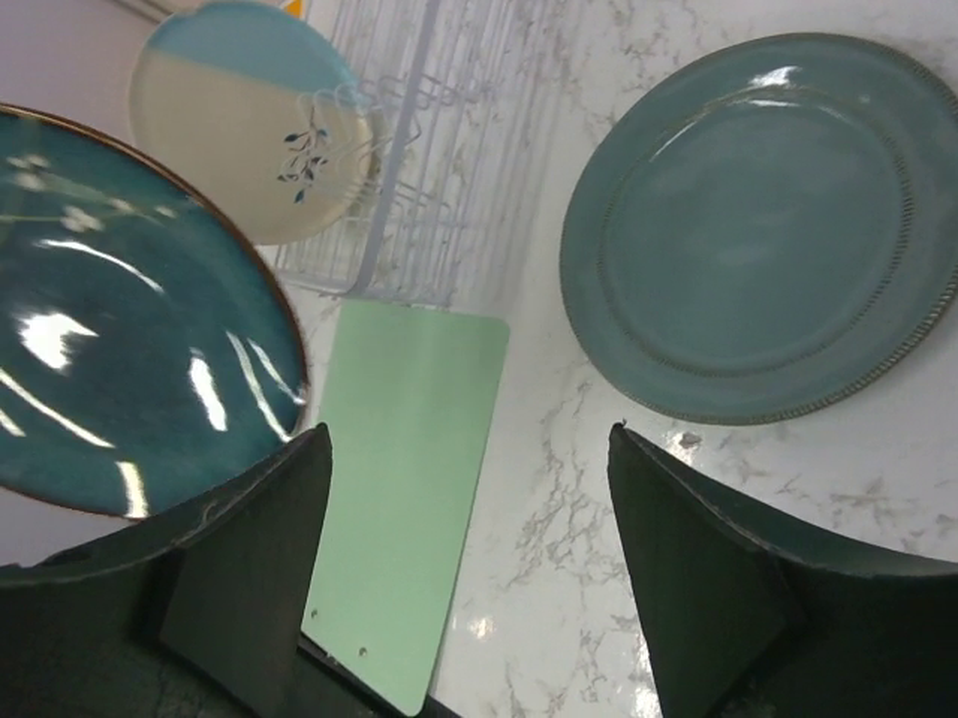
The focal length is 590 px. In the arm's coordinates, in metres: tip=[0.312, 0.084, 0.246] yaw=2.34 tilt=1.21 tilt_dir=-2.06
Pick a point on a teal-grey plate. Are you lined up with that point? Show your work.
Teal-grey plate: at (759, 238)
Spot straight below the gripper: (740, 470)
Error right in the image ~ 0.026 m
Error up in the image ~ 0.131 m
Image right, in the arm's axes = (cos(yaw), sin(yaw)) = (cos(2.34), sin(2.34)) = (-0.696, 0.718)
Image up, in the arm's axes = (-sin(yaw), cos(yaw)) = (-0.718, -0.696)
Move = error right * image right + error up * image up = 0.026 * (-0.696, 0.718) + 0.131 * (-0.718, -0.696) = (-0.112, -0.073) m
Target = tip + move = (0.312, 0.084) + (-0.112, -0.073) = (0.200, 0.011) m
Distance to move = sqrt((-0.112)**2 + (-0.073)**2) = 0.134 m
Lined up (within 0.02 m)? 0.134 >= 0.02, so no
